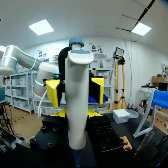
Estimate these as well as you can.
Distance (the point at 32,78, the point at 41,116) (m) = 1.22
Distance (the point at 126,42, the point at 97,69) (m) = 1.87
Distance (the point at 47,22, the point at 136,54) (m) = 3.16
